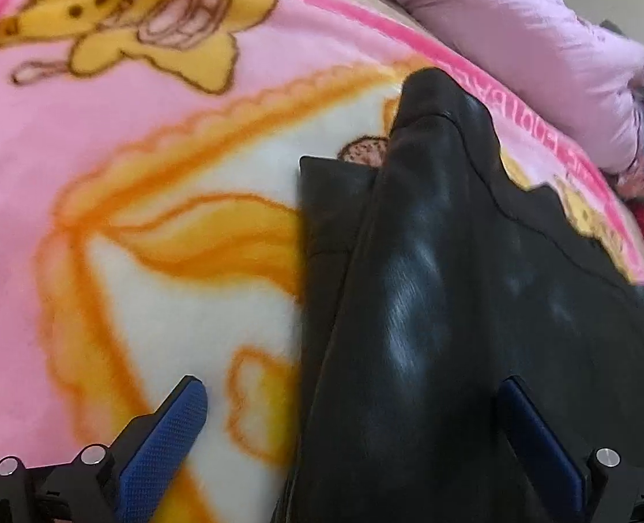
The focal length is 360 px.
Find the depth of the spot at pixel [65, 320]. (Unit: centimeters) No need to be exact.
9
How much farther from the camera is the spot at pixel [177, 510] than the spot at pixel [575, 481]? (Unit: centimeters) No need to be exact.
3
Find the distance between the spot at pixel [170, 441] and the camera. (Unit: centimeters) No need to be exact.
8
What's the depth to the garment at [443, 367]? (Unit: centimeters) No need to be exact.
9
